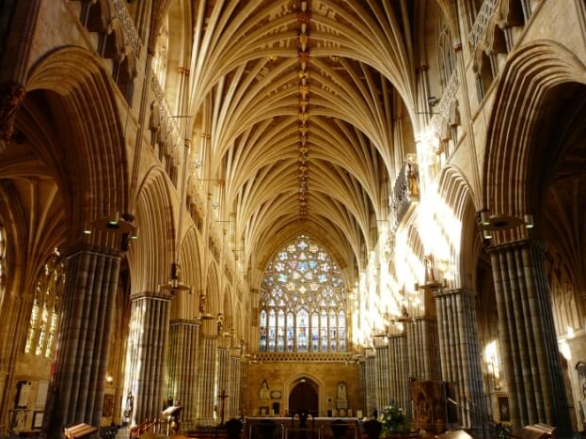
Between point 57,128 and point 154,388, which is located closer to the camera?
point 57,128

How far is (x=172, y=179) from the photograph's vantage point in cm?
1827

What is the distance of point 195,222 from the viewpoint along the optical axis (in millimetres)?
22125

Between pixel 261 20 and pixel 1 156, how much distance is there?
447 inches

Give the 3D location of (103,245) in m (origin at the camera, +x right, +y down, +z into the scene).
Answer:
(-4.54, 0.63, 12.86)

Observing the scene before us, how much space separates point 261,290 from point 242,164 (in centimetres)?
1642

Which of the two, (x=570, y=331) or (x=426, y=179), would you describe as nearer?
(x=426, y=179)

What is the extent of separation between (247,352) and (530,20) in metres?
34.9

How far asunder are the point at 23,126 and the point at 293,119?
743 inches

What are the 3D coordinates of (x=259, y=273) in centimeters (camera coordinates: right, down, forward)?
(-285, 451, 4494)

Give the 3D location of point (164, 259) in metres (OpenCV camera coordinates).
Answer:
(-4.25, 1.33, 17.64)

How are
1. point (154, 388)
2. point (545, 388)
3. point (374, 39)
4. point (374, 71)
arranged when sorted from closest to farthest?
point (545, 388) < point (154, 388) < point (374, 39) < point (374, 71)

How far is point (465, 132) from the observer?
48.0 feet

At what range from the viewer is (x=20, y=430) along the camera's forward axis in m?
21.5

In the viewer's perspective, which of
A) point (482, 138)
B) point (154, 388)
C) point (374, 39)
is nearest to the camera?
point (482, 138)

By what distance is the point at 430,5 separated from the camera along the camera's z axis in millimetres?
19633

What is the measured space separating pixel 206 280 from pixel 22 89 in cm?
1711

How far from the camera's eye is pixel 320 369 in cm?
4197

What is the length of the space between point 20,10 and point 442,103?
13.0m

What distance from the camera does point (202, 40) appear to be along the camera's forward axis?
20.1 m

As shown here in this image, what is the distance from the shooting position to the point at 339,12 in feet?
69.5

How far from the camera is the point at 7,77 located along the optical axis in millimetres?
7590
